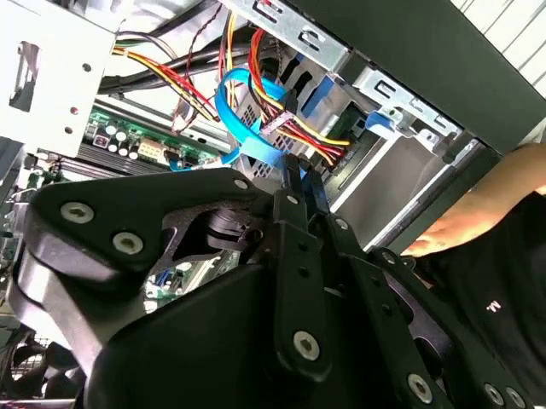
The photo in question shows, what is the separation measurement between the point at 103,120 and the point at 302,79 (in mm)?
176

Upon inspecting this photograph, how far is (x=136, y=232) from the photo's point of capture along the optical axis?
0.243ft

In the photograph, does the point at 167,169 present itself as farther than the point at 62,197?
Yes

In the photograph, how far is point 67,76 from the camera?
13.1 centimetres

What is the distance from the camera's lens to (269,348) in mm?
64

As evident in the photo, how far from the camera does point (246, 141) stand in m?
0.16

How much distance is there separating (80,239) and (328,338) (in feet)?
0.17

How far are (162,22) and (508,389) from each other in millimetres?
302

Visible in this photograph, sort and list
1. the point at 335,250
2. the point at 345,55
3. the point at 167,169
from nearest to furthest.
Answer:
1. the point at 335,250
2. the point at 345,55
3. the point at 167,169

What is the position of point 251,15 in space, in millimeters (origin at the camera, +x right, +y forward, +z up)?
(-8, 128, 72)

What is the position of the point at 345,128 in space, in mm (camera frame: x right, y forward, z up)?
(43, 196, 43)

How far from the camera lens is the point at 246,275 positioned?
85 millimetres

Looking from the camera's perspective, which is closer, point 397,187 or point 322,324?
point 322,324

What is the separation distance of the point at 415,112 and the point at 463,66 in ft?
0.10

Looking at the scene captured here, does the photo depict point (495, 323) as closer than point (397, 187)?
No

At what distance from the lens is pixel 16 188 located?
0.999 ft

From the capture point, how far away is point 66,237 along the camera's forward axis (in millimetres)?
65

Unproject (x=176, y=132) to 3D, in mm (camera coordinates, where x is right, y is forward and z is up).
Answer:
(-91, 321, 67)

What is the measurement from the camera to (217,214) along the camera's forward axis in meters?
0.11

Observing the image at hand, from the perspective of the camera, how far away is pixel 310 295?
0.08 m

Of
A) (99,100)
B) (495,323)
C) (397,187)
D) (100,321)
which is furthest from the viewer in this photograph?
(495,323)

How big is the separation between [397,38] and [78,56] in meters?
0.13

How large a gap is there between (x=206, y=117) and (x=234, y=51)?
5.0 centimetres
